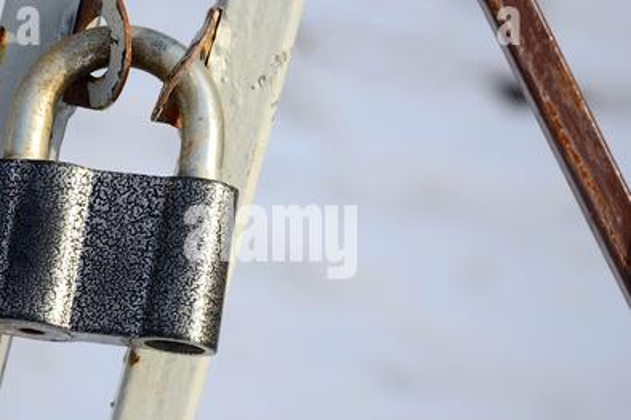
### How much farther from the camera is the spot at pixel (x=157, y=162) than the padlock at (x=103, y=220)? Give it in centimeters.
18.6 centimetres

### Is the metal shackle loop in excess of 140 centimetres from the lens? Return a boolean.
False

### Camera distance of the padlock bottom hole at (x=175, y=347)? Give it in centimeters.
70.6 centimetres

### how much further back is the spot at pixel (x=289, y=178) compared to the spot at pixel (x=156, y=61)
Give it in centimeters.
15.7 centimetres

